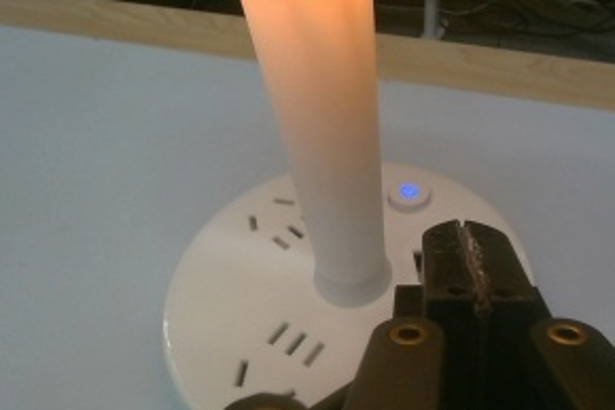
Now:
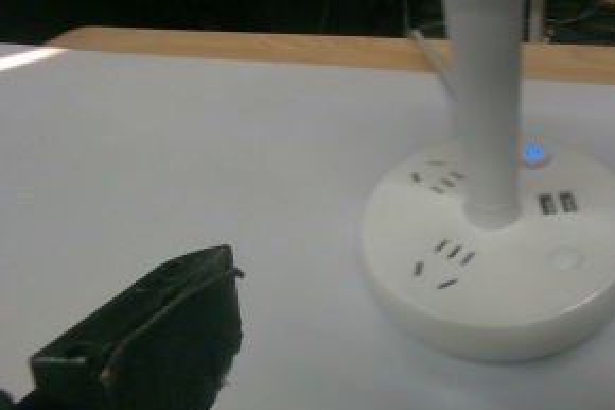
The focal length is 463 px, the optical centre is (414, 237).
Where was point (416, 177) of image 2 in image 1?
[254, 222]
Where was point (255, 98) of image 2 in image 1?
[57, 88]
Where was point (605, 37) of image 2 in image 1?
[497, 32]
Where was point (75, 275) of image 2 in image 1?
out of view
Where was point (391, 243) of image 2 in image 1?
[206, 329]
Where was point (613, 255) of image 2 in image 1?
hidden
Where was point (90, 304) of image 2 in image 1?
out of view
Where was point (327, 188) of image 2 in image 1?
[144, 222]
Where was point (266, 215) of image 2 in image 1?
[46, 264]
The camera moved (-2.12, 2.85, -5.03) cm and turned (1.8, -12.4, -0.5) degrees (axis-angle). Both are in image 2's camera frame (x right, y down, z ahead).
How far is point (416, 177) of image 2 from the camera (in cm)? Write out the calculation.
Same point in image 1: (254, 222)
Lens distortion: small
Without the rotation = (254, 222) rotated by (-1.8, 12.4, 0.5) degrees = (360, 236)
Disparity in y = 236 - 177 = 59 px
Pixels from centre = 236 - 237 = -1 px
Depth = (focal length * move down - pixels from centre * move ahead) / disparity = (463 * 2.85 - (-1) * (-5.03)) / 59 = (1319.55 - 5.03) / 59 = 1314.52 / 59 = 22.3 cm
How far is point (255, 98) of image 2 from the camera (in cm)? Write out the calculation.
Same point in image 1: (57, 88)
Lens distortion: small
Without the rotation = (57, 88) rotated by (-1.8, 12.4, 0.5) degrees = (199, 119)
Disparity in x = 199 - 255 = -56 px
Pixels from centre = 199 - 414 = -215 px
Depth = (focal length * move right - pixels from centre * move ahead) / disparity = (463 * (-2.12) - (-215) * (-5.03)) / (-56) = (-981.56 - 1081.45) / (-56) = -2063.01 / (-56) = 36.8 cm
